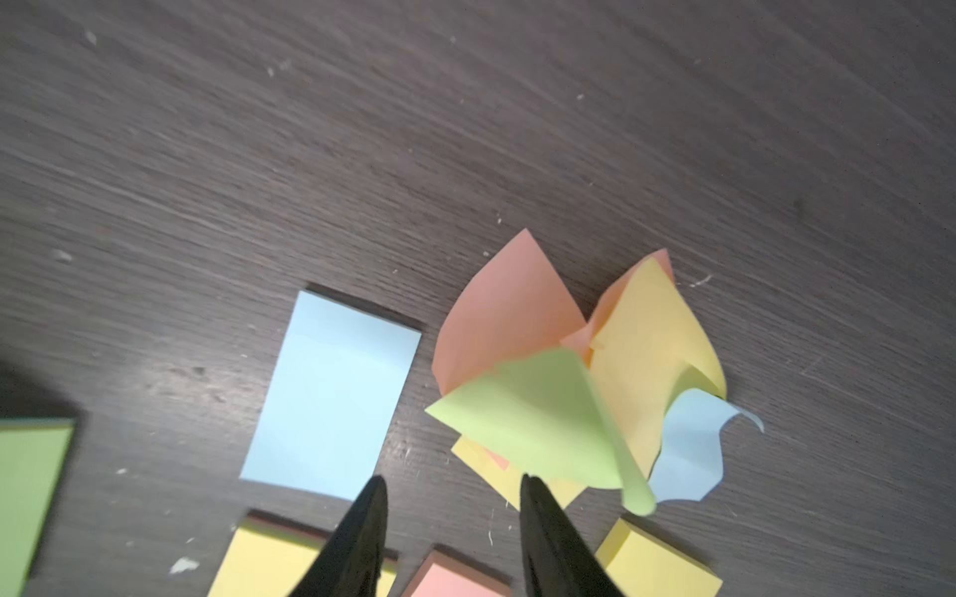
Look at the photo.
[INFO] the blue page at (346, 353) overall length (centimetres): 7.7
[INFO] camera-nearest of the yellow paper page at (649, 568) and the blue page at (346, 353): blue page
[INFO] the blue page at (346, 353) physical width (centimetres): 5.1
